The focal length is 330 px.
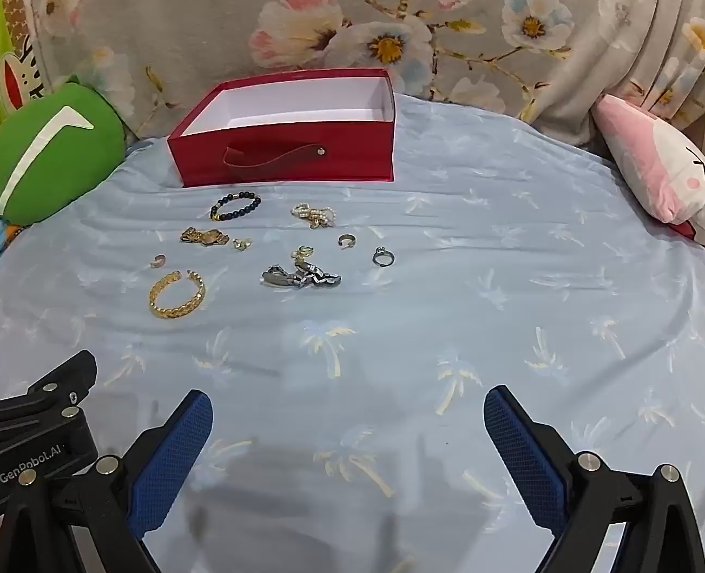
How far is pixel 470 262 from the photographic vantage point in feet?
1.08

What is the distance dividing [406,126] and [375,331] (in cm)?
45.5

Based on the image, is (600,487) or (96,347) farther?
(96,347)

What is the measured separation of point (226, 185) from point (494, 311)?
39.6 cm

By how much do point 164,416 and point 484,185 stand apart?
0.49 meters

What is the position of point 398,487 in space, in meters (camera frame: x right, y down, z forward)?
(0.028, 0.121, 0.176)

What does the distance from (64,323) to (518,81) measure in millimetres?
877

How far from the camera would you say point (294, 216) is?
1.290 ft

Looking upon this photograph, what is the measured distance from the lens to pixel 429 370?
0.24 m

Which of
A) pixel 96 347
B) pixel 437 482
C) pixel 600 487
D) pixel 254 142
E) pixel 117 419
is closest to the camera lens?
pixel 600 487

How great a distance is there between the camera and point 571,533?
40 mm

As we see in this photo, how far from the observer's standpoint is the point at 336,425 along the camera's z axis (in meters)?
0.21

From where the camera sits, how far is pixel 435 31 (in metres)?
0.50

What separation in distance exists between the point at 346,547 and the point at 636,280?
432 millimetres

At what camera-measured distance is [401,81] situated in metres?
0.60

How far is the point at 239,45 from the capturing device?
0.50m

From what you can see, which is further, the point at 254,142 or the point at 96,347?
the point at 254,142

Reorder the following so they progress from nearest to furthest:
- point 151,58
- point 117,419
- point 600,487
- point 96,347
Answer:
point 600,487 → point 117,419 → point 96,347 → point 151,58

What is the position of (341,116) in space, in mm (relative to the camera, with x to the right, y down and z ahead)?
(-21, -327, 586)

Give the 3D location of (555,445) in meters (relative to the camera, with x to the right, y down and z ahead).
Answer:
(0.054, 0.041, 0.069)

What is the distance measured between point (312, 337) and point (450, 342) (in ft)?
0.36

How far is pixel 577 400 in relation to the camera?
21.0 cm

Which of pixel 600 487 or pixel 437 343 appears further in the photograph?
pixel 437 343
